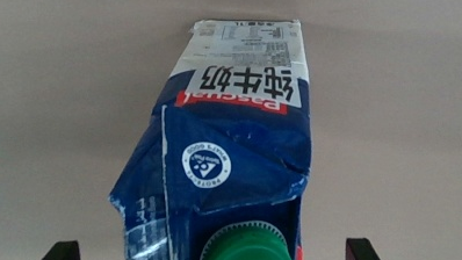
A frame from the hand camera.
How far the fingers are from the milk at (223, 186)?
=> around 2.7 cm
